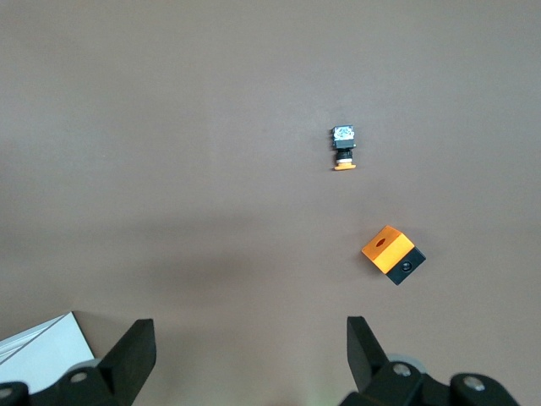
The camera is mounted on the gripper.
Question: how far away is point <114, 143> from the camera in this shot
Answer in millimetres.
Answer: Approx. 609 millimeters.

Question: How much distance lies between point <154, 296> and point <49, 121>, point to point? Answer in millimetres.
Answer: Approx. 385 millimeters.

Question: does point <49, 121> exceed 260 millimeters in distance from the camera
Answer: Yes.

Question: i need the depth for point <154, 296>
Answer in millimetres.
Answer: Approx. 647 millimeters.

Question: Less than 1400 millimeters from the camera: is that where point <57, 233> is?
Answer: Yes.

